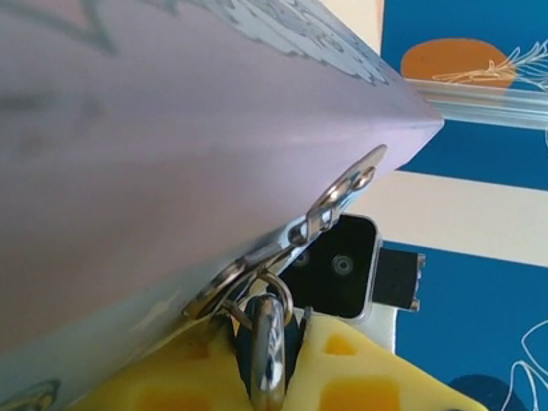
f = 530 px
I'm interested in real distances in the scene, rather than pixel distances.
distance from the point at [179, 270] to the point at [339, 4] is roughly 67 cm
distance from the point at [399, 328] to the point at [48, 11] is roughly 70 cm
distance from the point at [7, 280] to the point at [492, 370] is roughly 72 cm
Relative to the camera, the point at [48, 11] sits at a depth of 5 cm.
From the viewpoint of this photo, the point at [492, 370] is 67 cm away.
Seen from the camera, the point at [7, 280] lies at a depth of 5 cm.
